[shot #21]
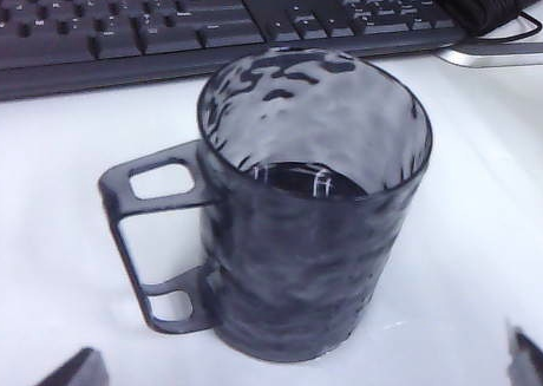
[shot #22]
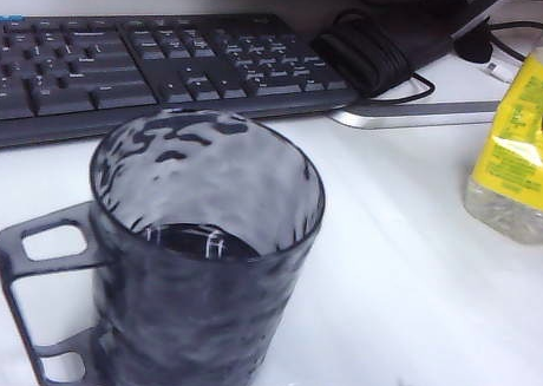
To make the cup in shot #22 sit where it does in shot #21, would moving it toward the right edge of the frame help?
yes
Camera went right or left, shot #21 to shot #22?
right
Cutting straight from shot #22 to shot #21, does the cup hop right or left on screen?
right
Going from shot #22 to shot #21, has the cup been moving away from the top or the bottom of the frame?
the bottom
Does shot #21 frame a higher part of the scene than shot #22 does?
no
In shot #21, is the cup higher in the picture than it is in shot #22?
yes
